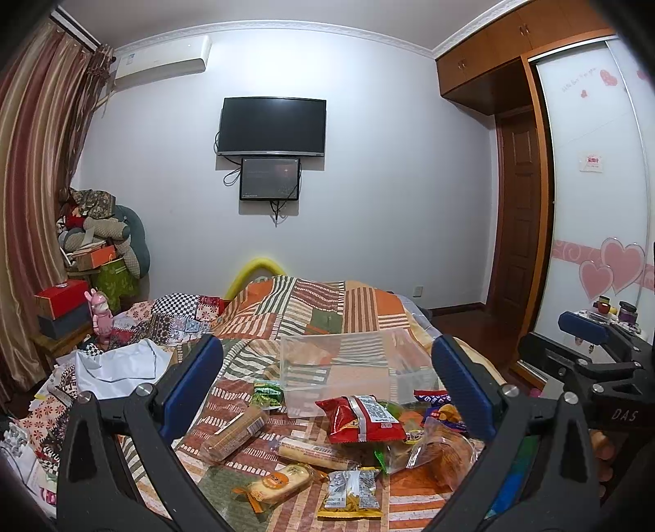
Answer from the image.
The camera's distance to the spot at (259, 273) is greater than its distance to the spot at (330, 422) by 1.4 m.
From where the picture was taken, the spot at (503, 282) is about 1.9 m away.
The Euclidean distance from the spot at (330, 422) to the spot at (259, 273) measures 1.5 m.
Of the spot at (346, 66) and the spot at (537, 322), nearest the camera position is the spot at (537, 322).
